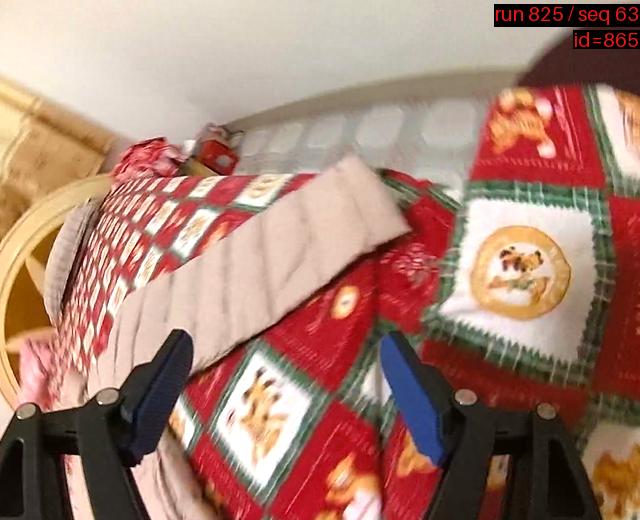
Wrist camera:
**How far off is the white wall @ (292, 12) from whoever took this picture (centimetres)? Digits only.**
81.8

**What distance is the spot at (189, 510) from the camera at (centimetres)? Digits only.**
20.0

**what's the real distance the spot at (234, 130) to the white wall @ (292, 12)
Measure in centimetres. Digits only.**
113.3

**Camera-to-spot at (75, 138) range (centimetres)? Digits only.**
120.1

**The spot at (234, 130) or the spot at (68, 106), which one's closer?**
spot at (68, 106)

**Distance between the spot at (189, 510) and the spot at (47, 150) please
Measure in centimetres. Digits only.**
180.0

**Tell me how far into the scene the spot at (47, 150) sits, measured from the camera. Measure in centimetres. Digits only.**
110.8

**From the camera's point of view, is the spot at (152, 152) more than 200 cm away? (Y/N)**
N

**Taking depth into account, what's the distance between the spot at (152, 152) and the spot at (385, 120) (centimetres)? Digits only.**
107.8

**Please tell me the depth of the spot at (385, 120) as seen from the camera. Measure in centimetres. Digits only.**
115.7

